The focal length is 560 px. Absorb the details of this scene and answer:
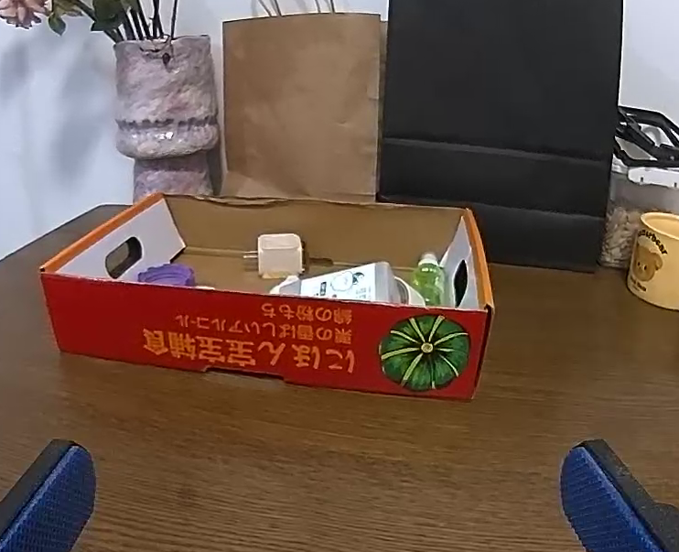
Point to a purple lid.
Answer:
[165,275]

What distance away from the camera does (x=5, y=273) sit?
1.806ft

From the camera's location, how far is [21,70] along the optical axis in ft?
2.520

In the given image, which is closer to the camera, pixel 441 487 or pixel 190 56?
pixel 441 487

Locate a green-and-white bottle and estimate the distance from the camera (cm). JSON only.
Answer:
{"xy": [432, 270], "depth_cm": 49.5}

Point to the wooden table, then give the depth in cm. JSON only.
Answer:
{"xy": [339, 526], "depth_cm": 26.9}

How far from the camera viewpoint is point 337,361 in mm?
372

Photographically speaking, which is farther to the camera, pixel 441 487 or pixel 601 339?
pixel 601 339

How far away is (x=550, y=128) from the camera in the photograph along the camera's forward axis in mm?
547

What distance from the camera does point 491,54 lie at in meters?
0.536

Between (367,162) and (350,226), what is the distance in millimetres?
115

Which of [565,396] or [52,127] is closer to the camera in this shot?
[565,396]

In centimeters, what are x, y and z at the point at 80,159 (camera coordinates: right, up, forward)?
(-40.6, 18.3, 80.6)

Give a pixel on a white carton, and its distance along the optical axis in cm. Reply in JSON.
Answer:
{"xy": [348, 284], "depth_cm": 39.1}

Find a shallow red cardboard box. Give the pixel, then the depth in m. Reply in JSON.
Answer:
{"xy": [265, 343], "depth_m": 0.374}

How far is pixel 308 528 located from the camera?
26.7 centimetres

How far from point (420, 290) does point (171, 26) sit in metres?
0.499

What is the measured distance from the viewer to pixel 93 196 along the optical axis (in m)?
0.825

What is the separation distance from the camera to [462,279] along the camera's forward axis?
456 mm

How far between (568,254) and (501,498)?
37.3cm

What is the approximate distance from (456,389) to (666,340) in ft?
0.762

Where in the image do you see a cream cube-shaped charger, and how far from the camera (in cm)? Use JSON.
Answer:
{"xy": [281, 254], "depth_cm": 54.0}

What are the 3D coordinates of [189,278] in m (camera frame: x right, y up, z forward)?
(-0.135, -0.002, 0.496)
